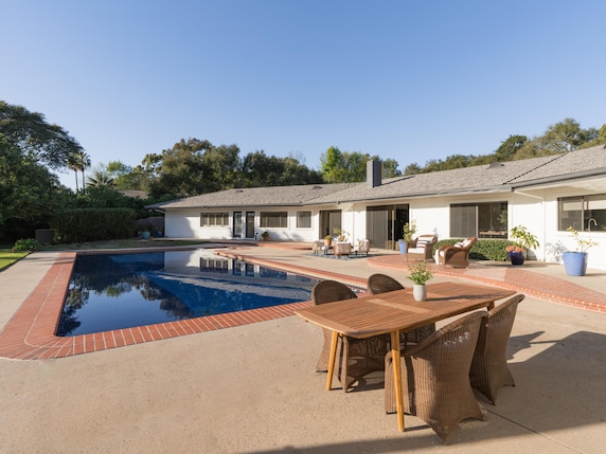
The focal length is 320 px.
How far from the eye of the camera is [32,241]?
17.3 metres

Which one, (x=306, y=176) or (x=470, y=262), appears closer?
(x=470, y=262)

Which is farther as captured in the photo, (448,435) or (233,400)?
(233,400)

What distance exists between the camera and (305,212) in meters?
23.1

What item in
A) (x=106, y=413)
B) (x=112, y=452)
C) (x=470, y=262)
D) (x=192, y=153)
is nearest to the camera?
(x=112, y=452)

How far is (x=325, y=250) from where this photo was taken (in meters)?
15.7

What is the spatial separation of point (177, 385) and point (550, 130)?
45.1 m

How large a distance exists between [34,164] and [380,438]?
27.1m

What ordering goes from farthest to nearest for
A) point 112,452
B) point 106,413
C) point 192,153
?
point 192,153
point 106,413
point 112,452

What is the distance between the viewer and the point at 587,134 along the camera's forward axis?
113 ft

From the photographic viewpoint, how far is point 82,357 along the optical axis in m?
3.83

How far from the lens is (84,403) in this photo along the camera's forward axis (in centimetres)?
284

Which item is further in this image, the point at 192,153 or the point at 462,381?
the point at 192,153

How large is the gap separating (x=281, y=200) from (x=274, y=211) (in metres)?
1.29

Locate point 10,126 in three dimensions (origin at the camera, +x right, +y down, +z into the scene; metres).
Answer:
(-28.41, -9.76, 29.95)

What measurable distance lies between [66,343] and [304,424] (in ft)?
11.8

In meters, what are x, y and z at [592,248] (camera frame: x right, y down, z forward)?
(9.05, 0.66, 10.43)

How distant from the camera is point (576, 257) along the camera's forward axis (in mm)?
9104

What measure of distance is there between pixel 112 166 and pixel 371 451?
74468 millimetres

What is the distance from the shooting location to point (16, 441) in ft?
7.64

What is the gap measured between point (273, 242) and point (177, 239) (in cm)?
786

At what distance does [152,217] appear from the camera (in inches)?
1133

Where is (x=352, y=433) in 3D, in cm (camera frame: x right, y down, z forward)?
(38, 160, 250)
